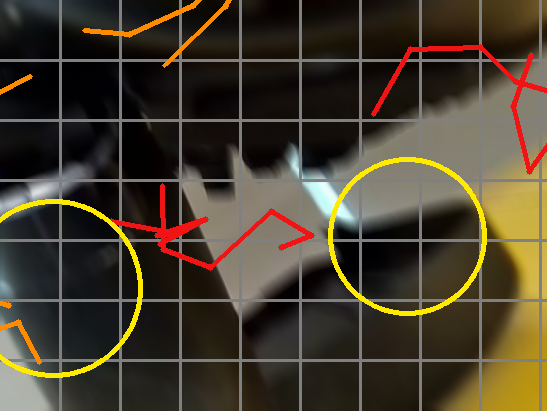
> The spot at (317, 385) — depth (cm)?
approx. 14.5 cm
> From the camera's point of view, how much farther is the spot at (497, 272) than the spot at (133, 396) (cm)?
approx. 11.1 cm
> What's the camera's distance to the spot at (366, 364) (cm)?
approx. 14.7 cm
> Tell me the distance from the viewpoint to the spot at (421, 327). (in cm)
approx. 15.2 cm
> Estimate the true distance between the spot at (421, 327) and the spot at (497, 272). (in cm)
approx. 4.1 cm
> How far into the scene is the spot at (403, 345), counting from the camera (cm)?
approx. 14.9 cm
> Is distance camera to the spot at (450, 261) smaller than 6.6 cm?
no
